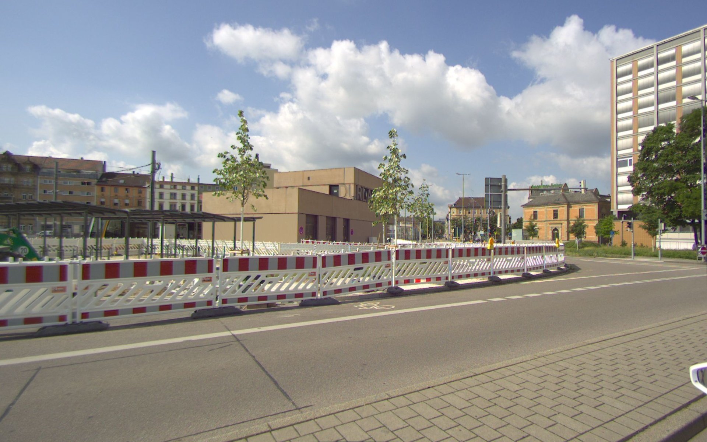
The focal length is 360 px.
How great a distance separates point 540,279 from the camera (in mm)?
11949

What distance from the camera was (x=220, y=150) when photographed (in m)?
13.3

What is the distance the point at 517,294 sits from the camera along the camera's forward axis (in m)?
8.85

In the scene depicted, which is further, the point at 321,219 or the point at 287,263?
the point at 321,219

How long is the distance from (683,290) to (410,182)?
30.4 feet

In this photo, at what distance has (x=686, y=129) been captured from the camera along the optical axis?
49.9m

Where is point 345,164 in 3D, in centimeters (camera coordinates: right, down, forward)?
(-96, -529, 3366)

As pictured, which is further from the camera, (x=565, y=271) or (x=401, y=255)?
(x=565, y=271)

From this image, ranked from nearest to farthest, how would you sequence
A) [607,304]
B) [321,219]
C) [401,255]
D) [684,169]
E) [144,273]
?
[144,273], [607,304], [401,255], [321,219], [684,169]

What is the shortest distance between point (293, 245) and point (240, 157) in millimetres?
9601

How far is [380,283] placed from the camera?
9138 millimetres

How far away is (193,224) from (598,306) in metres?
32.3

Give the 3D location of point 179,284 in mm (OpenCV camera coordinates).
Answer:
(-4789, 1583, 9801)

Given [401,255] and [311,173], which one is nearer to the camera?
[401,255]

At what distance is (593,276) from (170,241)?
2426cm

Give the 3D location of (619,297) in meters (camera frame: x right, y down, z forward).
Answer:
(6.03, 1.62, 8.30)

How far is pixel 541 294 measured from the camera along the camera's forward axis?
29.5ft

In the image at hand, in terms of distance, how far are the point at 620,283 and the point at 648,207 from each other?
42.6 metres

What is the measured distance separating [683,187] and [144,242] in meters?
56.5

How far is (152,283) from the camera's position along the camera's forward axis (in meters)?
10.2

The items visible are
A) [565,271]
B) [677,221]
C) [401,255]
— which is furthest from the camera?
[677,221]

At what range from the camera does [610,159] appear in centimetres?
7545

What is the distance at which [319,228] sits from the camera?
92.1 ft
